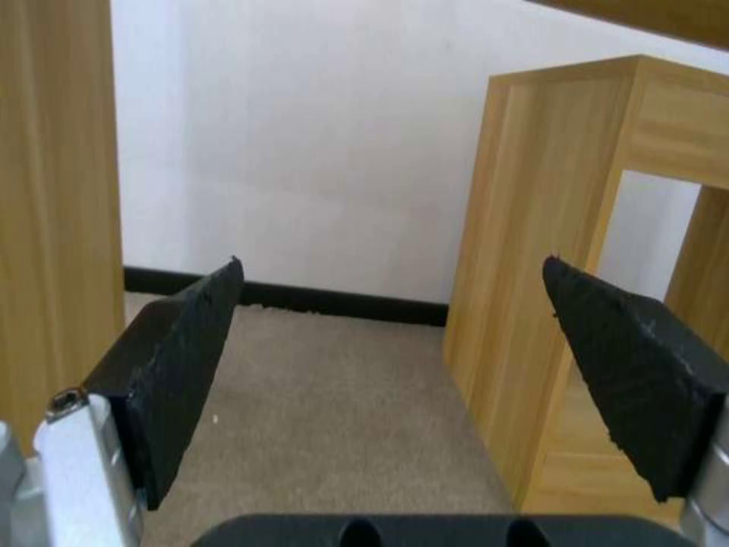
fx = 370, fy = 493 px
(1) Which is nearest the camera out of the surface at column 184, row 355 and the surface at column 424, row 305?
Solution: surface at column 184, row 355
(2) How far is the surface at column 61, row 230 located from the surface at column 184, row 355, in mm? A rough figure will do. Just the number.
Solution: 483
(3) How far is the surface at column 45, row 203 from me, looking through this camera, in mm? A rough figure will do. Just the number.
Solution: 410
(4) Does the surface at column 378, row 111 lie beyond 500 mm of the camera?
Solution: yes
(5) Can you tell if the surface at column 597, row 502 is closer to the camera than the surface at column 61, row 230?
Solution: no
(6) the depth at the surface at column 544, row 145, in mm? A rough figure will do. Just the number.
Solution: 524
